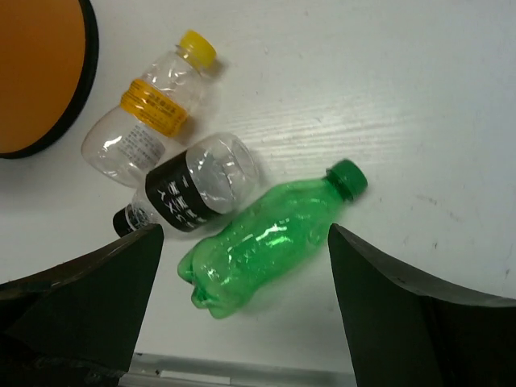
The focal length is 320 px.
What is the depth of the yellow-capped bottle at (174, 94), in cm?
27.7
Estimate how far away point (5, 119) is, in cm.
29.9
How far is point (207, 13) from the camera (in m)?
0.305
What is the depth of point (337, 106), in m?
0.268
